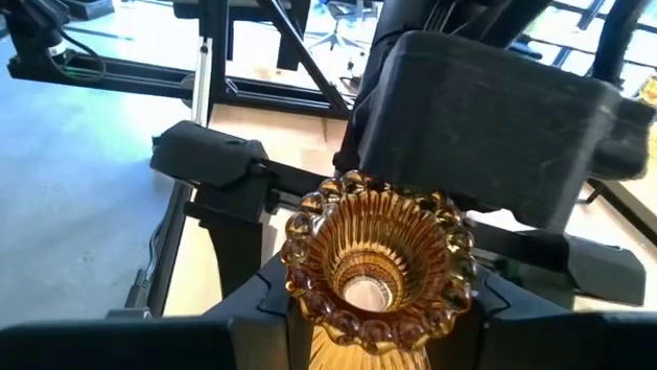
* **which farther the amber ribbed candle stick holder @ <375, 263> or pixel <112, 298>:** pixel <112, 298>
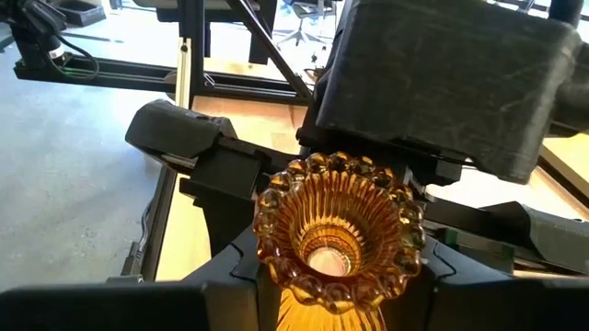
* **which farther pixel <107, 39> or pixel <368, 187>:** pixel <107, 39>
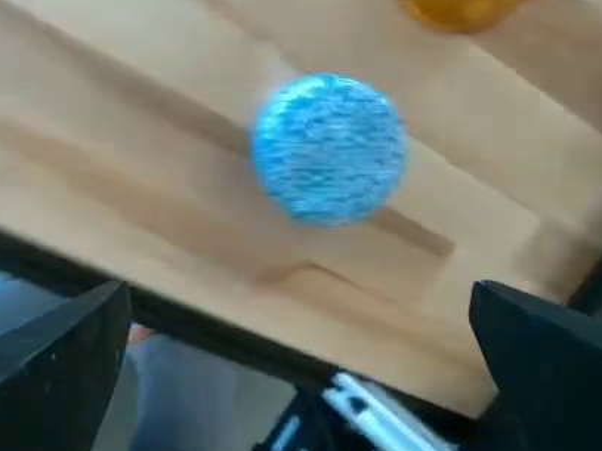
* **which farther pixel <361, 391> or the light blue round holder @ <329, 148>:** pixel <361, 391>
